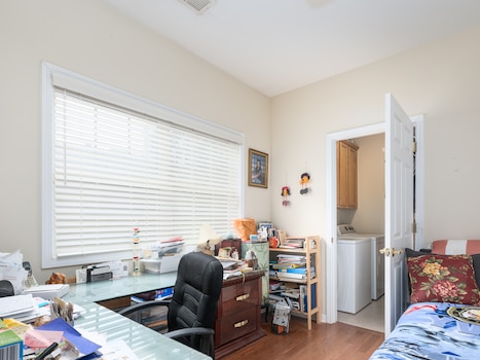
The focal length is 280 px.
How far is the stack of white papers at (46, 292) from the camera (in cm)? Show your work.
Edges: (22, 293), (69, 291)
Physical size ≈ 25.6 cm
Size in pixels = √((69 - 22)² + (293 - 291)²) = 47 px
Distance = focal length × physical size / size in pixels = 280 × 25.6 / 47 = 152.5 cm
